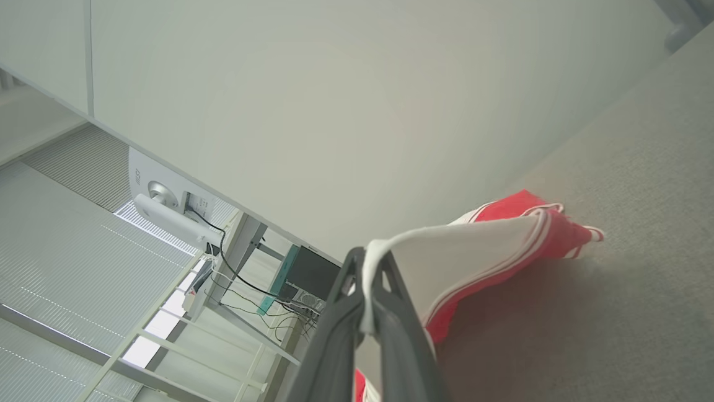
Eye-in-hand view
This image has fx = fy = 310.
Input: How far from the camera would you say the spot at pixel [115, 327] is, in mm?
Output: I'd estimate 1507 millimeters.
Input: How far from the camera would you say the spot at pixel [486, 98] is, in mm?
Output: I'd estimate 605 millimeters.
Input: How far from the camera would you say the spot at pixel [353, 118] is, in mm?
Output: I'd estimate 678 millimeters.
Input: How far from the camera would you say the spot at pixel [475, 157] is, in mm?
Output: I'd estimate 687 millimeters.
